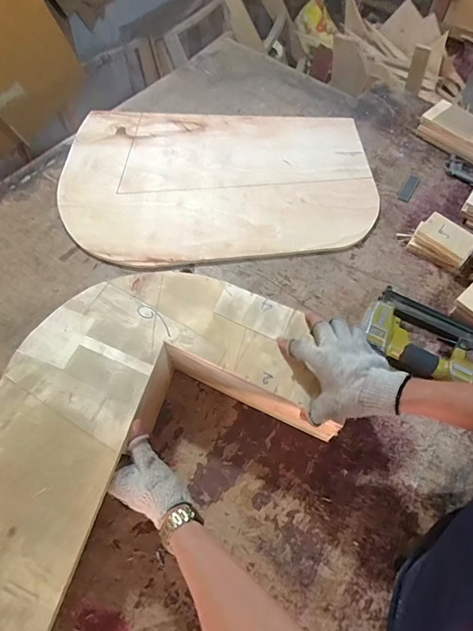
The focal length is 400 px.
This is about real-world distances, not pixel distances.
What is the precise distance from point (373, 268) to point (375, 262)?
14 mm

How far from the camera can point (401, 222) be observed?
2.695 feet

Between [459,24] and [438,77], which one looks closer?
[438,77]

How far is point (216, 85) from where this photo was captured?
1053mm

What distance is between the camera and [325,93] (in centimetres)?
101.2

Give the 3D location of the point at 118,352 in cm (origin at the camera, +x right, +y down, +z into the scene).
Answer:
(-16.9, 5.3, 57.1)

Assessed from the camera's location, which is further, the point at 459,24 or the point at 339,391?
the point at 459,24

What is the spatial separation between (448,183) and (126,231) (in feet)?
2.31

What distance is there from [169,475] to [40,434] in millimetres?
176

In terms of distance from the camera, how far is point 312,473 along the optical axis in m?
0.60

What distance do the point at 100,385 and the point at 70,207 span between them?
17.73 inches

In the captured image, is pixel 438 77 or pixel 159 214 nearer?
pixel 159 214

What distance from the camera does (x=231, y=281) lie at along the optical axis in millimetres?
761

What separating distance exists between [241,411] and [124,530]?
0.24m

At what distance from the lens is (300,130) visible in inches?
36.70

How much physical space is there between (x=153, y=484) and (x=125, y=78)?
1.74 meters

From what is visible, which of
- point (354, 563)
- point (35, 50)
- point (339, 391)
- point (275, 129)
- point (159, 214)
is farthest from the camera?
point (35, 50)

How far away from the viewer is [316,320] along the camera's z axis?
57.1 centimetres

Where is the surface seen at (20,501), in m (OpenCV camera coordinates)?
(-0.259, 0.222, 0.477)

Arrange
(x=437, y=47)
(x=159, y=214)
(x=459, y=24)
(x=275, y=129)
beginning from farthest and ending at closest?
(x=459, y=24) → (x=437, y=47) → (x=275, y=129) → (x=159, y=214)

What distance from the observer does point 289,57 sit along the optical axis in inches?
81.10

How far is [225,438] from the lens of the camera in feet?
2.04

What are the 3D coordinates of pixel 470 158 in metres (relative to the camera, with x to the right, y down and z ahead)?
(0.520, -0.347, 0.874)
